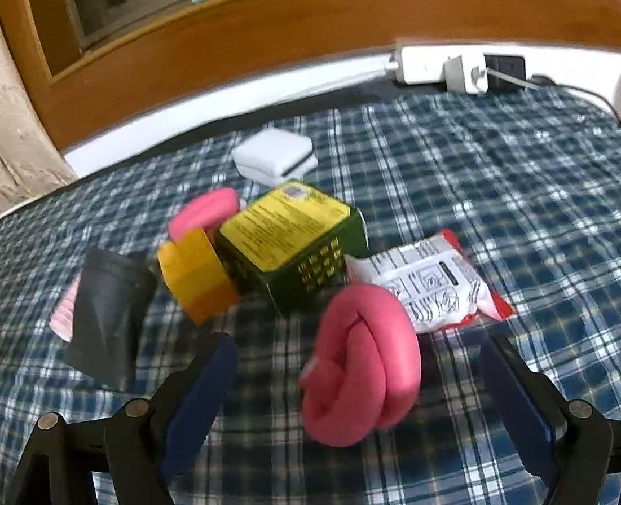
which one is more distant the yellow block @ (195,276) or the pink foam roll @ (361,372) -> yellow block
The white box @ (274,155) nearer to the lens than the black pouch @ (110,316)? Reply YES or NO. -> NO
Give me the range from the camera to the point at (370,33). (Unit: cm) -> 34.7
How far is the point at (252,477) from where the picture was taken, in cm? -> 12.4
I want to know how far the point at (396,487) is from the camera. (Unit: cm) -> 10.8
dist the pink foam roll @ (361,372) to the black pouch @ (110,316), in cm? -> 14.3
